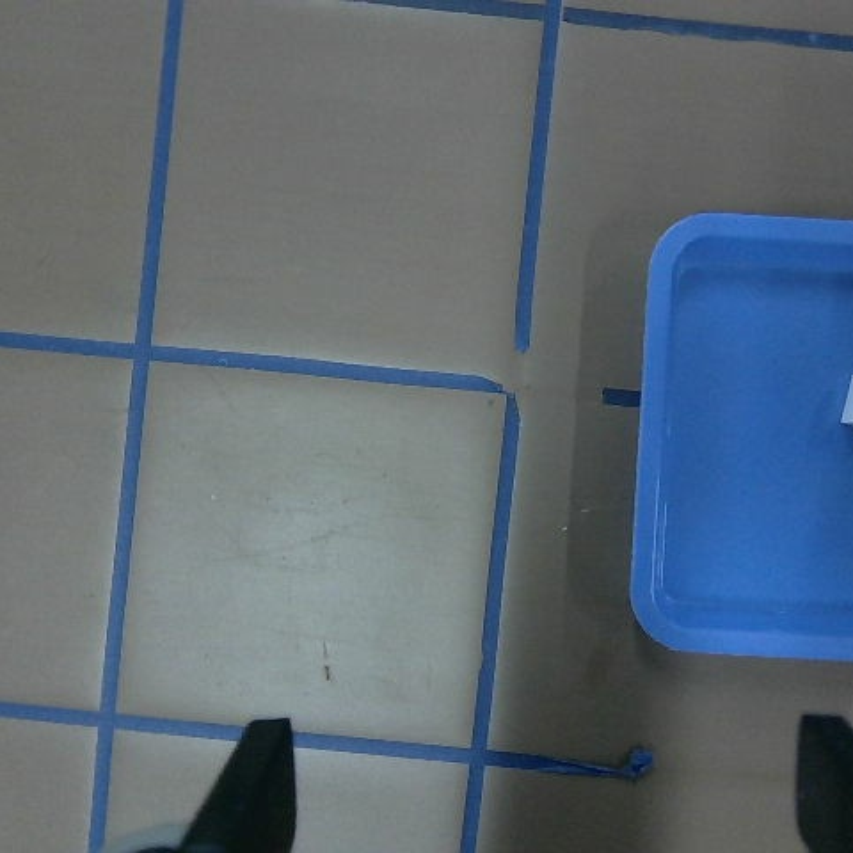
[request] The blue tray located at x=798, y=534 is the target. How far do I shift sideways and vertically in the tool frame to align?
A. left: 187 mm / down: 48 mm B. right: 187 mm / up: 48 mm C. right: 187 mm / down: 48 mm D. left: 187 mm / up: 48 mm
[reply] C. right: 187 mm / down: 48 mm
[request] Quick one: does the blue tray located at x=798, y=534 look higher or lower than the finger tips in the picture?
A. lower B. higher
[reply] B. higher
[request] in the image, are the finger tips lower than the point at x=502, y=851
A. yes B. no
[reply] B. no
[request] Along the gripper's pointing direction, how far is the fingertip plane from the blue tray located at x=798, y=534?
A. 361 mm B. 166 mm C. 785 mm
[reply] A. 361 mm
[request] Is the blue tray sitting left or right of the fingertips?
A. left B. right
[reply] B. right
